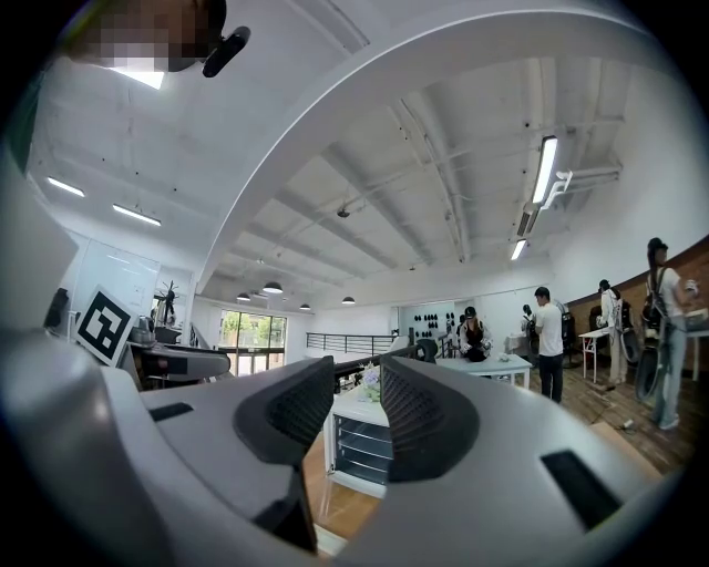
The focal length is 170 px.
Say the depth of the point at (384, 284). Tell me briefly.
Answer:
Looks like 23.0 feet.
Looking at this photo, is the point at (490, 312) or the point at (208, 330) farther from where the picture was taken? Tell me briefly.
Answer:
The point at (208, 330), by depth.
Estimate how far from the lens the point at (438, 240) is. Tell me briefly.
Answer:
15.4 feet.
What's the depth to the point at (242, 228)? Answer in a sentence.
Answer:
The point at (242, 228) sits about 4.9 feet away.
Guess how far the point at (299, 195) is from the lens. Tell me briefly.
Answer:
About 10.4 feet.
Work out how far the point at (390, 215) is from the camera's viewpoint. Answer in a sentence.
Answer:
Its depth is about 11.9 feet.
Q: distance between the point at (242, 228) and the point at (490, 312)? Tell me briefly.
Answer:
Roughly 22.0 feet.
